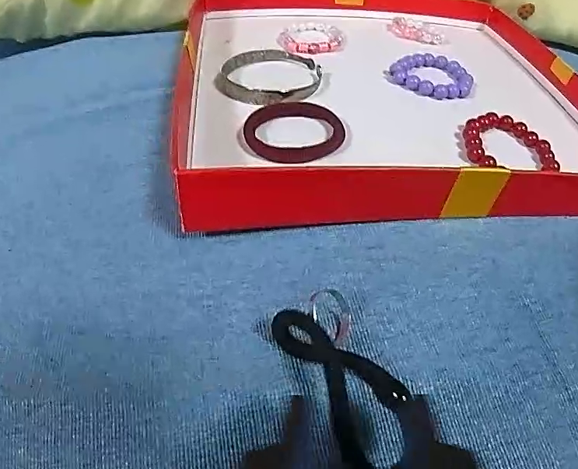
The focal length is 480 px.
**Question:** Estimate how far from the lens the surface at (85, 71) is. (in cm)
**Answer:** Around 31.3 centimetres.

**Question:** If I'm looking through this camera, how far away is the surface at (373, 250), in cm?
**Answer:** Roughly 19.3 centimetres from the viewpoint.

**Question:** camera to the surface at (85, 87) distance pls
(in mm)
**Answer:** Approximately 295 millimetres.

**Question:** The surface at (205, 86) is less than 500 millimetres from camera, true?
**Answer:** Yep

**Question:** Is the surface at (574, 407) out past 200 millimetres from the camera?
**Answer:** Nope

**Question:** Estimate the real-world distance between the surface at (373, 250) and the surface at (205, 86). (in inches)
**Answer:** Best guess: 6.0 inches.

